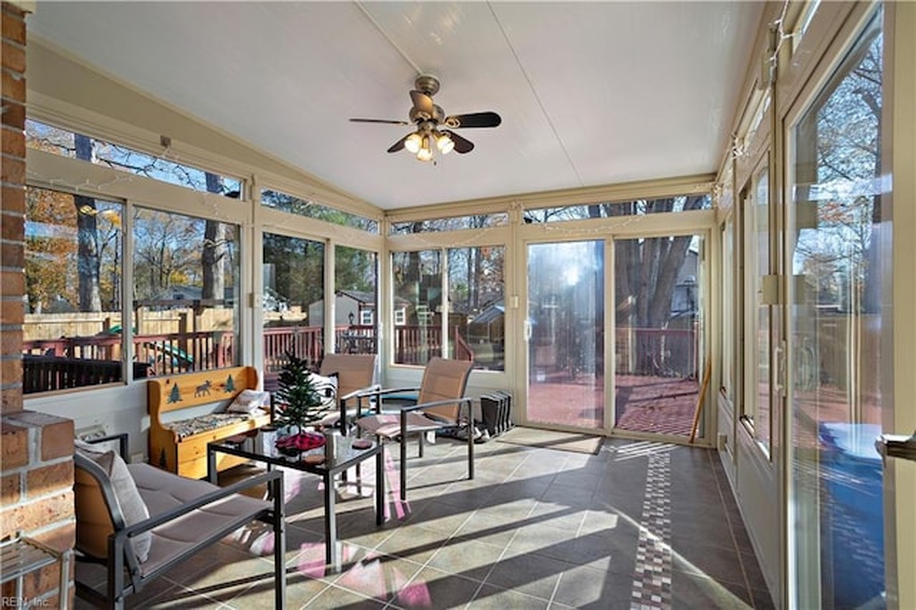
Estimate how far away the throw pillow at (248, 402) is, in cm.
392.9
